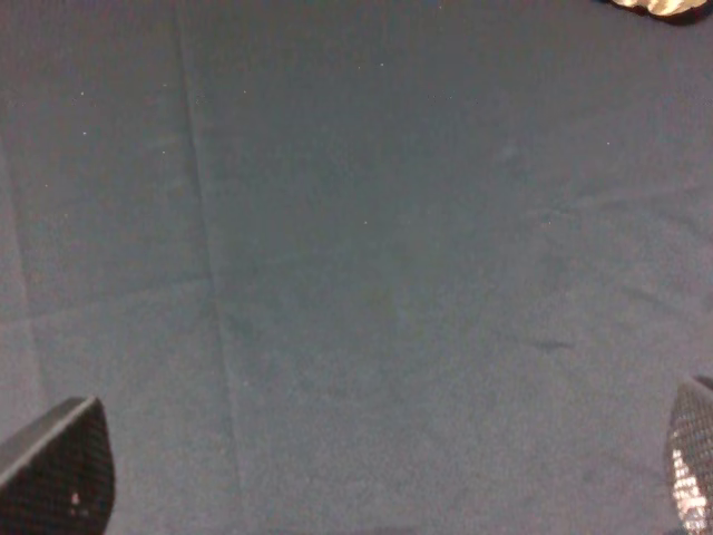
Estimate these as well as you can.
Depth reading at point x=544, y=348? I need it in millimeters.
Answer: 370 mm
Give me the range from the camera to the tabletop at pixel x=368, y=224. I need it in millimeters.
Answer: 409 mm
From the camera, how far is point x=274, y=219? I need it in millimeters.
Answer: 411 mm
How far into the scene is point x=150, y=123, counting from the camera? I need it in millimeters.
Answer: 447 mm
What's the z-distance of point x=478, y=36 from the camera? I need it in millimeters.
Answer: 491 mm
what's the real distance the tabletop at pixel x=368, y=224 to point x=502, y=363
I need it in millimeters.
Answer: 115 mm
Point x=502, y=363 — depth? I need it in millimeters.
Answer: 366 mm
